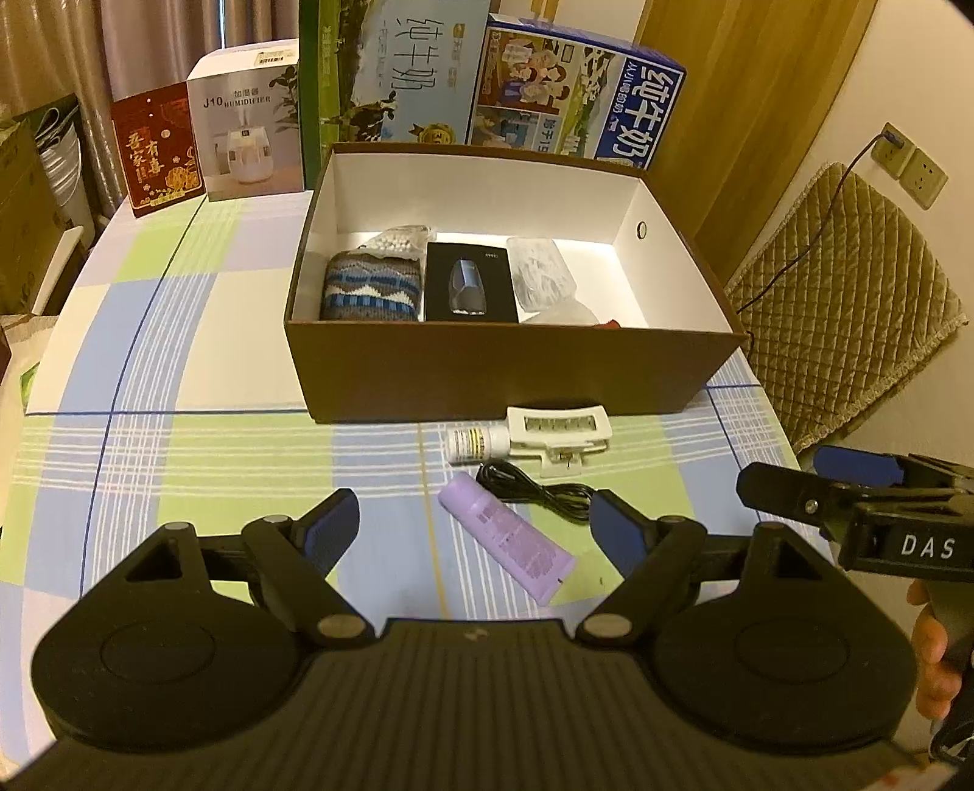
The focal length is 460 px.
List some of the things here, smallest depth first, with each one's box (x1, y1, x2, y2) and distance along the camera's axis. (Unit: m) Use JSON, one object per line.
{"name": "purple squeeze tube", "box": [438, 472, 576, 606], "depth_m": 0.303}
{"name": "black coiled cable", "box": [476, 461, 595, 524], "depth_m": 0.330}
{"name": "red paper box", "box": [112, 83, 205, 217], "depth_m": 0.390}
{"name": "black product box", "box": [424, 243, 519, 324], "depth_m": 0.397}
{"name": "blue knitted fabric", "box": [321, 251, 421, 321], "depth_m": 0.400}
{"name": "blue milk carton box", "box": [300, 0, 490, 188], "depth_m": 0.406}
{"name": "clear plastic container", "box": [506, 237, 577, 312], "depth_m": 0.452}
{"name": "white humidifier box", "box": [227, 127, 274, 184], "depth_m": 0.453}
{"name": "blue milk carton box", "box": [468, 15, 686, 169], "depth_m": 0.485}
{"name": "brown cardboard box", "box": [284, 144, 746, 422], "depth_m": 0.500}

